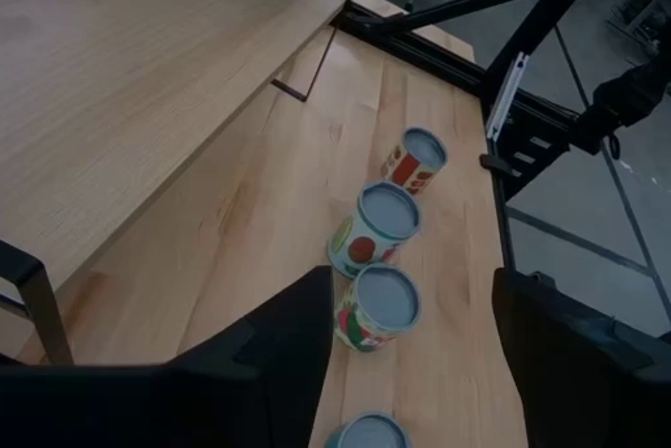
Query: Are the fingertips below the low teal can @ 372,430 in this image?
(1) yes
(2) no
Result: 2
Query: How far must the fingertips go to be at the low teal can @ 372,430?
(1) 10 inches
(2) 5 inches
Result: 1
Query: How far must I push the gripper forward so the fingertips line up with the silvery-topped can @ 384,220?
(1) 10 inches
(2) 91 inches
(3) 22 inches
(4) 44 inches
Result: 1
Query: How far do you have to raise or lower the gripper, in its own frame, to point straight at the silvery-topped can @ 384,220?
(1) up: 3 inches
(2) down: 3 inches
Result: 2
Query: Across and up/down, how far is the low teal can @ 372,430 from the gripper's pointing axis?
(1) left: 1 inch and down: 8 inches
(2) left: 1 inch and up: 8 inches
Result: 1
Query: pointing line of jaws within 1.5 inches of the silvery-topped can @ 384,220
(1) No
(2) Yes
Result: 1
